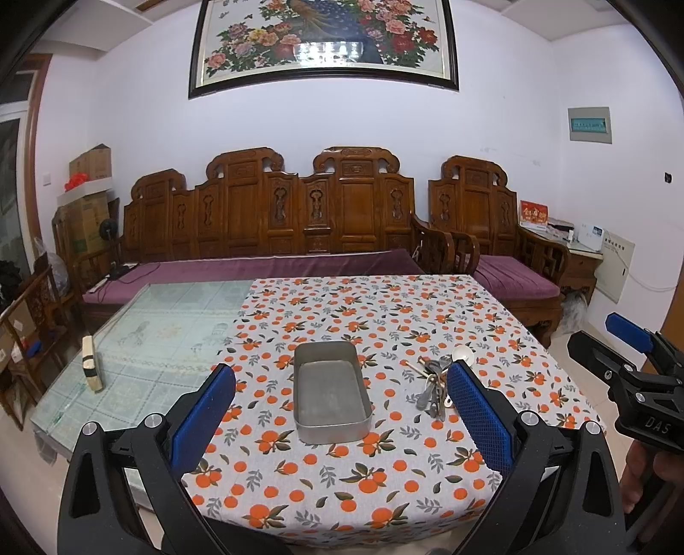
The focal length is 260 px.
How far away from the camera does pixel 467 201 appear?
151.6cm

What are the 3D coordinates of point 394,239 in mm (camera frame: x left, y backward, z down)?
(-319, -1554, -309)

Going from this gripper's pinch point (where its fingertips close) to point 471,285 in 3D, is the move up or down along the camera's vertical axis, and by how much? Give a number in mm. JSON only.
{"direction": "up", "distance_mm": 54}

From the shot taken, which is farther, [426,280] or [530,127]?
[530,127]

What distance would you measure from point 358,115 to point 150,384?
166.2 centimetres

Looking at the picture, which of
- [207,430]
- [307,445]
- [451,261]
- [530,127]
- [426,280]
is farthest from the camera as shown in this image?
[530,127]

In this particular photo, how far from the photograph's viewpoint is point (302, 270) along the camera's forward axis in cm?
133.0

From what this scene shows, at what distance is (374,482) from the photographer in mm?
305

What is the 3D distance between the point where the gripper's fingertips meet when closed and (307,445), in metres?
0.322

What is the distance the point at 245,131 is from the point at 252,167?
25.9 cm

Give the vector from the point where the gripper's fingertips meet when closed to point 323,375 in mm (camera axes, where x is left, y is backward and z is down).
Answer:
(37, -381, 137)

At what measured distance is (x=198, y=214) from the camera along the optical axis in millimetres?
1488

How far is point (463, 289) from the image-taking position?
864 mm

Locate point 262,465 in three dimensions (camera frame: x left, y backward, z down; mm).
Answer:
(121, -325, 268)

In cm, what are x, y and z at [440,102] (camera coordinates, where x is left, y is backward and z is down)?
(-64.6, -129.8, -122.8)

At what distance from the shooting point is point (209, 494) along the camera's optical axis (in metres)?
0.262

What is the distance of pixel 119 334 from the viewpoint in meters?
0.596

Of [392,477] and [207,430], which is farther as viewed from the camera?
[392,477]

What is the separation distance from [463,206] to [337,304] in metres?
1.245

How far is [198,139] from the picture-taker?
134.7cm

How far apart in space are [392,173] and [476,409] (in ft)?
5.265

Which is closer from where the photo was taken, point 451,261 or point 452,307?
point 452,307

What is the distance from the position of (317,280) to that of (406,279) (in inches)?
12.73

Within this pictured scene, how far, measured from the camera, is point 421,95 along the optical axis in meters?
1.286

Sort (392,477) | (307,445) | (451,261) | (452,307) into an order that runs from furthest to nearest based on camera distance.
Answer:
1. (451,261)
2. (452,307)
3. (307,445)
4. (392,477)

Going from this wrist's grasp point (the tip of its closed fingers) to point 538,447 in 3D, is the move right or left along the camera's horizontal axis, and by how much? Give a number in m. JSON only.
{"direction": "right", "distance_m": 0.058}

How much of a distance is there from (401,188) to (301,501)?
158.6 centimetres
